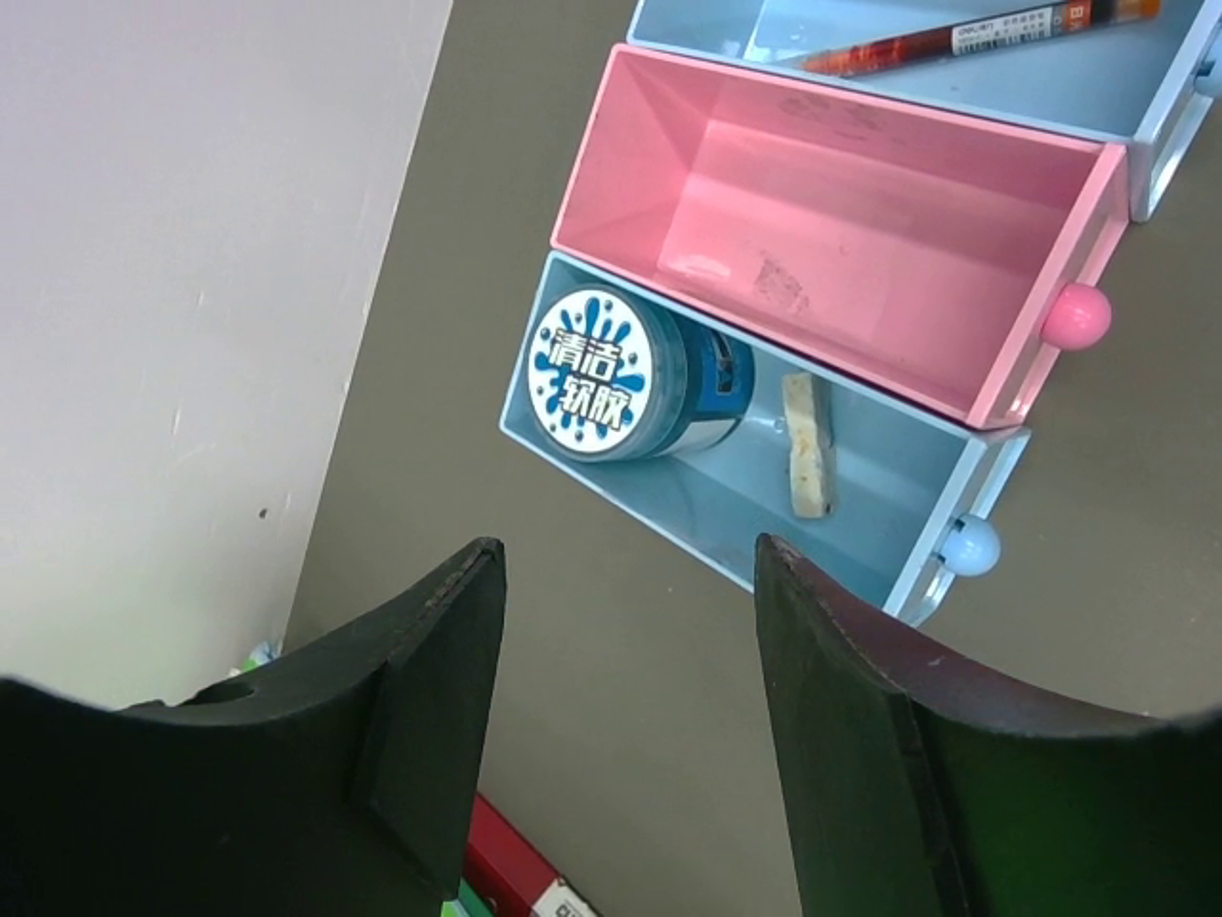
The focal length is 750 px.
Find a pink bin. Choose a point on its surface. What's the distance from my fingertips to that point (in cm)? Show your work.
Where the fingertips would meet: pixel (625, 556), depth ≈ 14.9 cm
Pink bin: pixel (913, 247), depth ≈ 27.3 cm
Forward = object depth - fingertip depth = 27.3 - 14.9 = 12.4 cm
Right of the fingertips ≈ 10.7 cm
Down from the fingertips ≈ -9.7 cm
Distance = √(forward² + right² + down²) = √(12.4² + 10.7² + (-9.7)²) = 19.0 cm
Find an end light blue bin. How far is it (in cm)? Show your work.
Position in the image: (919, 478)
Edges: (516, 368), (989, 548)
Span in pixels = √((989 - 516)² + (548 - 368)²) = 506 px
Actual span ≈ 17.8 cm
Distance from the camera = focal length × actual span / span in pixels = 750 × 17.8 / 506 = 26.4 cm
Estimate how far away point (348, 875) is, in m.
0.072
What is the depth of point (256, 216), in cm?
38.6
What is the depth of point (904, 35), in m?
0.271
